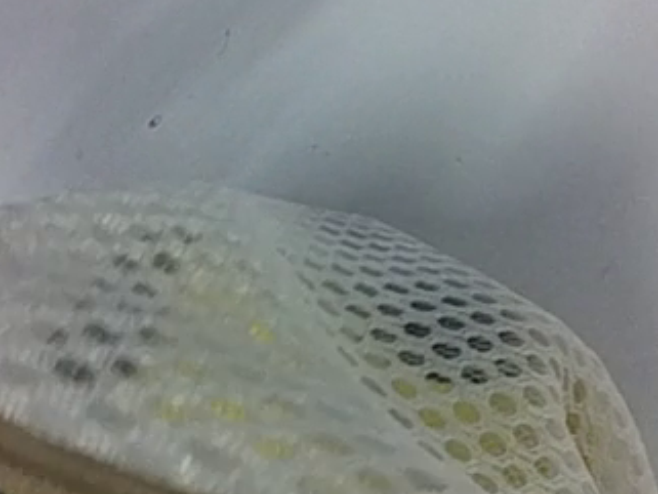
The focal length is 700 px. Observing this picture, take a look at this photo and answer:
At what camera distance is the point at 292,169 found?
0.231m

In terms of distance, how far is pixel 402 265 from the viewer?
205 millimetres

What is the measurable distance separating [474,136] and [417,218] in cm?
3.3

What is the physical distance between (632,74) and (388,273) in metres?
0.107

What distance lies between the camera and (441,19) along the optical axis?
236 mm

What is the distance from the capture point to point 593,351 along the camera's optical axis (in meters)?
0.194

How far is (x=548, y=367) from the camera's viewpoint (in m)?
0.182

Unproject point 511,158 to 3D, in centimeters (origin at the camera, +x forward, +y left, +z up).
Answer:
(21.6, -5.7, 2.8)

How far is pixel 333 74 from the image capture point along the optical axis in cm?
23.8

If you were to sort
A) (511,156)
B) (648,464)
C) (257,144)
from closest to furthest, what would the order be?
(648,464) → (511,156) → (257,144)

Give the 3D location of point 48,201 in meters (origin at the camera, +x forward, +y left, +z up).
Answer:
(0.238, 0.100, 0.016)

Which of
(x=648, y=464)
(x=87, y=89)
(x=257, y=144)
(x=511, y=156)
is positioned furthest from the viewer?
(x=87, y=89)

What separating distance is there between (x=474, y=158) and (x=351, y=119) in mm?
43

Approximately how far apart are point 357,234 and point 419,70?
0.204ft

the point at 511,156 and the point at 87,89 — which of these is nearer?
the point at 511,156

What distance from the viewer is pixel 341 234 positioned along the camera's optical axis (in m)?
0.215

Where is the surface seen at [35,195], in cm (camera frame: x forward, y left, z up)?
(25.1, 11.1, 1.9)

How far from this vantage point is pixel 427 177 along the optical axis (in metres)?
0.220

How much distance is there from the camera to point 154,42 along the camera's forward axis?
0.260 metres

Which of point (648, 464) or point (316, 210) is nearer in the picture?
point (648, 464)

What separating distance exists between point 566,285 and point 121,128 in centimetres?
16.5

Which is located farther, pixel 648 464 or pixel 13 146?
pixel 13 146

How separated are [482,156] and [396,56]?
1.89 inches
